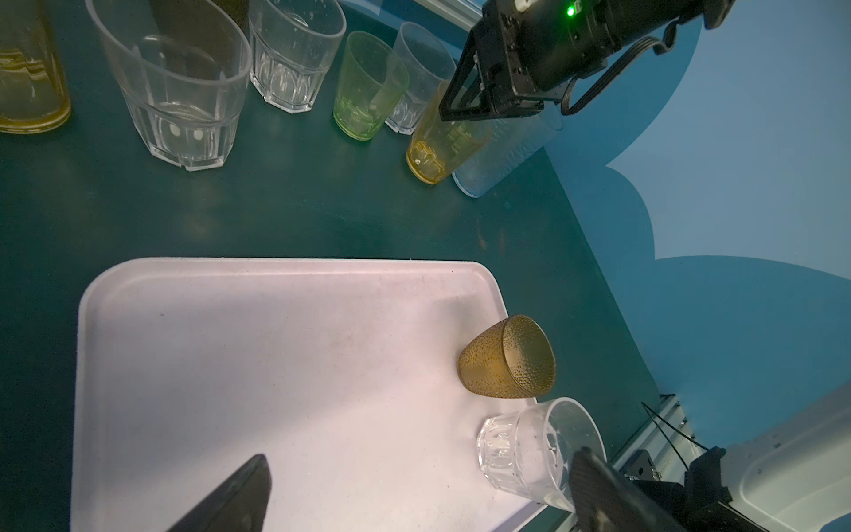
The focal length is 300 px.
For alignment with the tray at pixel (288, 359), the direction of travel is left.
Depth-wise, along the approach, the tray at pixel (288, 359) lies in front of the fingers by 130mm.
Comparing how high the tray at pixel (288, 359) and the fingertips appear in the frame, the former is higher.
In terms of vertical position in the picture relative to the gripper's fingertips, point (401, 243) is further up.
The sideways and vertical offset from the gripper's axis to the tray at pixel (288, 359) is 102mm left and 63mm down.
